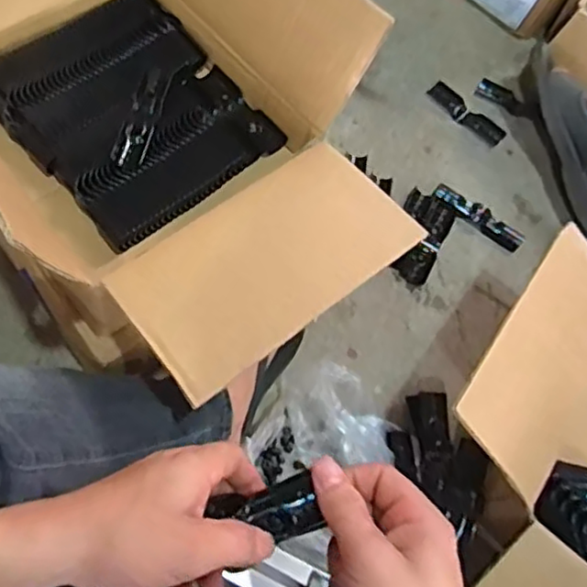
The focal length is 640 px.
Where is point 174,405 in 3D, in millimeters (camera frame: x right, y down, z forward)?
(-115, 103, 614)

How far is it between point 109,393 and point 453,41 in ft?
2.769

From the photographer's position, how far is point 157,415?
0.581 m

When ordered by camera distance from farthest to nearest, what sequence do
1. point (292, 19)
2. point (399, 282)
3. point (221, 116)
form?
point (399, 282)
point (221, 116)
point (292, 19)

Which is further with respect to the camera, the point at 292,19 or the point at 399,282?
the point at 399,282

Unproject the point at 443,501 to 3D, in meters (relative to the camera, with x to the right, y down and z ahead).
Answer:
(0.155, 0.219, 0.786)

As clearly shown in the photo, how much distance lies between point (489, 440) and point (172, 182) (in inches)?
14.94

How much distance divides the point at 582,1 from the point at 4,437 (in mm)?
1019

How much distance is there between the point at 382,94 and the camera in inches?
40.23

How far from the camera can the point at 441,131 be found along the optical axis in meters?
1.017

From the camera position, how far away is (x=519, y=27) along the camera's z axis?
3.572 feet

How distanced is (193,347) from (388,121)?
0.624 meters

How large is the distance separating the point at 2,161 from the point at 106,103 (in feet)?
0.403

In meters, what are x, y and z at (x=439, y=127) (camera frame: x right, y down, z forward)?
(0.221, -0.264, 1.018)

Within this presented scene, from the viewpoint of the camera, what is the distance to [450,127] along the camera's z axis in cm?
102.3

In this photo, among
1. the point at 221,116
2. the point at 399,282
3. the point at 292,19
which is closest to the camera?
the point at 292,19

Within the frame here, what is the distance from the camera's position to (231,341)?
0.517 metres

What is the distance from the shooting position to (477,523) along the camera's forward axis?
0.777 metres

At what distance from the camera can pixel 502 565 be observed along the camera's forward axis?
695 mm

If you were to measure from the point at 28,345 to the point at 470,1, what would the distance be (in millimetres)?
932

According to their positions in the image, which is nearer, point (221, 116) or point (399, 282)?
point (221, 116)

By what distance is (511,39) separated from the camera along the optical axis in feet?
3.625
